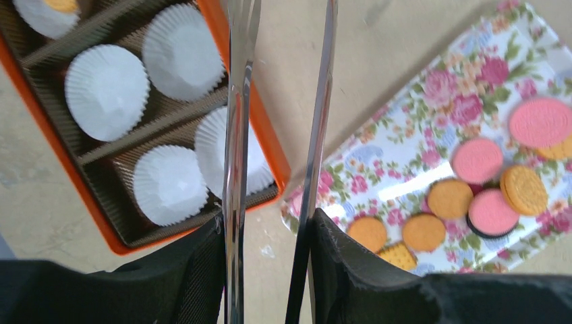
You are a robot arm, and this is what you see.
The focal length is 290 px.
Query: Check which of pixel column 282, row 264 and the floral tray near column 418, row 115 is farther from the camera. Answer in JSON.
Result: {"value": "pixel column 282, row 264"}
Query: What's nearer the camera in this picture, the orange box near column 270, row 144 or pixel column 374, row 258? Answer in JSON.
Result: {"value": "pixel column 374, row 258"}
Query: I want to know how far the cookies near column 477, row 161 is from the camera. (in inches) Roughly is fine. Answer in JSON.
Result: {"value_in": 11}
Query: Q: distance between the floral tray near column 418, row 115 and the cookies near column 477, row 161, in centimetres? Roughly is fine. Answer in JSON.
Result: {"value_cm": 7}
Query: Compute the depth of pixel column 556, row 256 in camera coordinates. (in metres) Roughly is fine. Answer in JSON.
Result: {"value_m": 0.30}
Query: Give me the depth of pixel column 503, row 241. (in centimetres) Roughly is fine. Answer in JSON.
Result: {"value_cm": 30}
